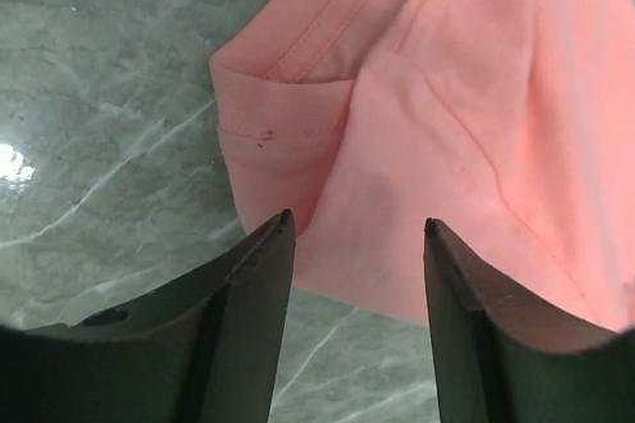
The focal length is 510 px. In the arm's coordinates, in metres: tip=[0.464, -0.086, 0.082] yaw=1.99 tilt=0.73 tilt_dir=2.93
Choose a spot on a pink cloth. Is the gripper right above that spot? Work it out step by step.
Pink cloth: at (479, 89)
Going straight down, the gripper lands at: (306, 182)
Offset right in the image ≈ 0.069 m
Offset up in the image ≈ 0.032 m
Image right, in the arm's axes = (cos(yaw), sin(yaw)) = (cos(1.99), sin(1.99)) = (-0.407, 0.913)
Image up, in the arm's axes = (-sin(yaw), cos(yaw)) = (-0.913, -0.407)
Move = offset right * image right + offset up * image up = 0.069 * (-0.407, 0.913) + 0.032 * (-0.913, -0.407) = (-0.057, 0.050) m
Goal = tip + move = (0.464, -0.086) + (-0.057, 0.050) = (0.407, -0.036) m
Length of the move = sqrt((-0.057)^2 + 0.050^2) = 0.076 m
Lined up (within 0.02 m)? 0.076 >= 0.02, so no
